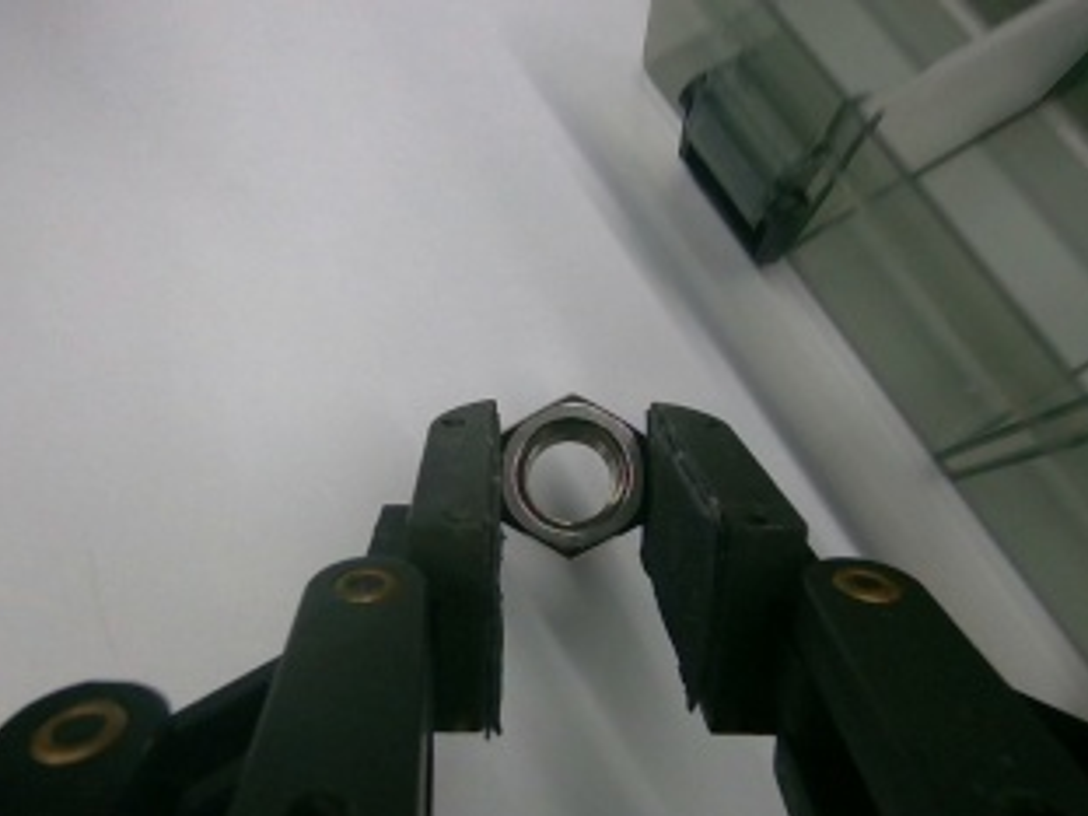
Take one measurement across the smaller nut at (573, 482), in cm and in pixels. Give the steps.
Actual size ≈ 1.9 cm
Edges: (573, 397), (573, 551)
Size in the image = 551 - 397 = 154 px
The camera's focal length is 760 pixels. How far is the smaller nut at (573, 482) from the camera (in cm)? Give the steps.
Distance = focal length × actual size / size in the image = 760 × 1.9 / 154 = 9.4 cm
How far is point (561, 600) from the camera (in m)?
0.129
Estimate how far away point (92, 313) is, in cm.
14.7
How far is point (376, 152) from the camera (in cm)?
15.3
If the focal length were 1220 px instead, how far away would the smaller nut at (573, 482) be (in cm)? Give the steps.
Distance = focal length × actual size / size in the image = 1220 × 1.9 / 154 = 15.1 cm
